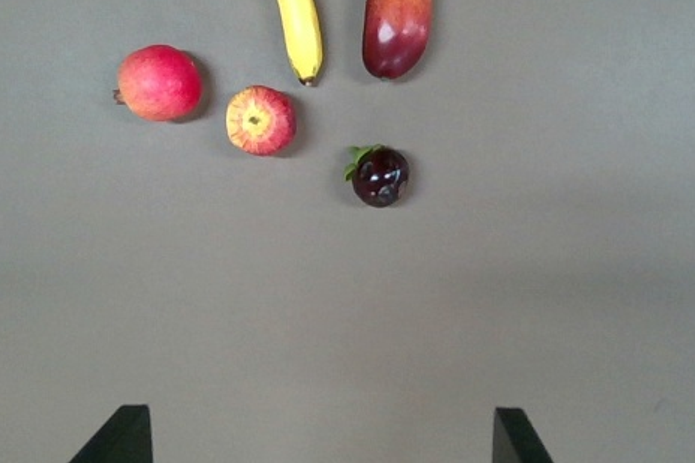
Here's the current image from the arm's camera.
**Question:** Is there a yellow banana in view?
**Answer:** Yes, a yellow banana is partly in view.

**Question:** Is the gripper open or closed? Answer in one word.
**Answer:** Open

**Question:** What's the left-right separation from the fingertips to the apple located at [259, 119]? [inches] Number only. Use signs: + is right.
**Answer:** -3.4

**Question:** What's the camera depth reading for the apple located at [259, 119]? [inches] Number only.
**Answer:** 22.0

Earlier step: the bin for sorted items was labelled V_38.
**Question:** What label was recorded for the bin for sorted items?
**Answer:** The bin for sorted items was labelled V_38.

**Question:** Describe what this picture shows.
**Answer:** Several pieces of fruit, or models of fruit, lie on a plain grey surface, with two dark gripper fingers at the bottom edge.

**Question:** As seen by the hand camera, should the hand move up or down to line up on the apple located at [259, 119]?
**Answer:** up

